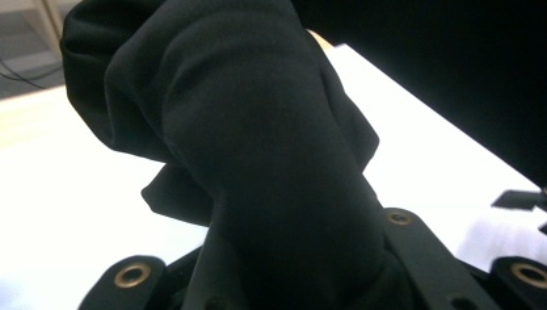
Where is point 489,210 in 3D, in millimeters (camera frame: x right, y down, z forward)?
(302, 78, 393)

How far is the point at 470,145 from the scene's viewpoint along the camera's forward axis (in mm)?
473

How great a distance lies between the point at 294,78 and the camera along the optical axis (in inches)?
2.84

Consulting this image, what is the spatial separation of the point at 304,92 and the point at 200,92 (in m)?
0.027

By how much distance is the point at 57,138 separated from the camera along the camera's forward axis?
0.308 m

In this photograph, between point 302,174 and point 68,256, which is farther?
point 68,256

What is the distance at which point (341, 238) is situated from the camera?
64 millimetres

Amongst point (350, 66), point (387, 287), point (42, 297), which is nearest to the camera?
point (387, 287)

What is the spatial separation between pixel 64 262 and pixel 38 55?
1.330 meters

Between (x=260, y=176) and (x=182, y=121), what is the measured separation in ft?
0.085

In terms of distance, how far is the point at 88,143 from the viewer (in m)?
0.312

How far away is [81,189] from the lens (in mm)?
281

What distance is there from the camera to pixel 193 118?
0.073 metres

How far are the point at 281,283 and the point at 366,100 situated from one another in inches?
18.09

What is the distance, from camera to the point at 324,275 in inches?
2.53

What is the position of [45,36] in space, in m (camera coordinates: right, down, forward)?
(-0.983, -0.512, 1.219)

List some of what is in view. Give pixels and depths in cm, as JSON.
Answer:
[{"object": "black cloth", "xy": [257, 149], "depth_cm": 6.8}]

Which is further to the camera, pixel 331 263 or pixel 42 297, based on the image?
pixel 42 297
